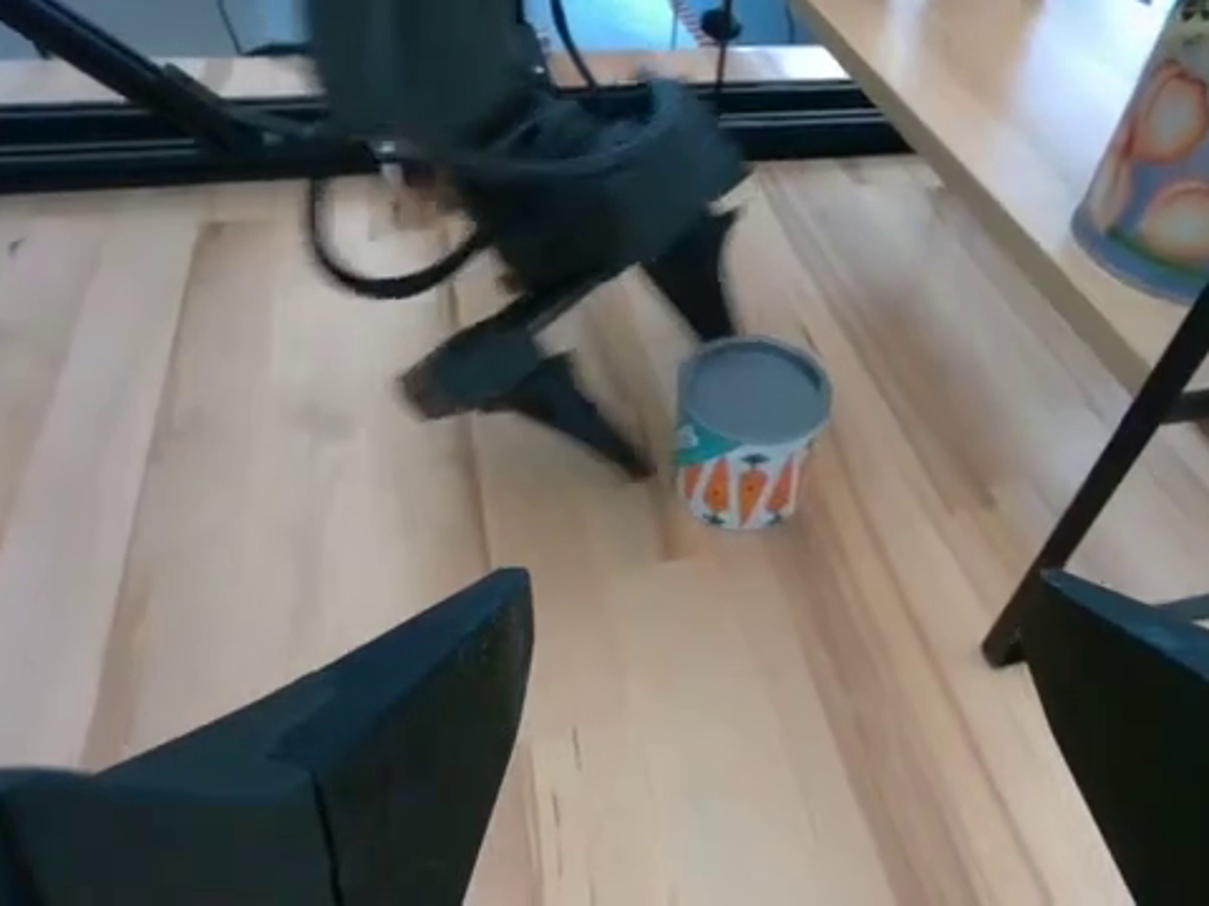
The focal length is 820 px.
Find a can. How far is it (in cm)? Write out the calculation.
Pixel: (754, 386)
Edges: (749, 528), (756, 339)
Apparent size = sqrt((756 - 749)^2 + (528 - 339)^2) = 189 px
True size ≈ 8.3 cm
Depth = focal length * true size / apparent size = 820 * 8.3 / 189 = 36.0 cm
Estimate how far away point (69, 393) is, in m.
0.375
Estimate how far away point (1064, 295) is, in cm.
25.7
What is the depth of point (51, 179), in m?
0.475
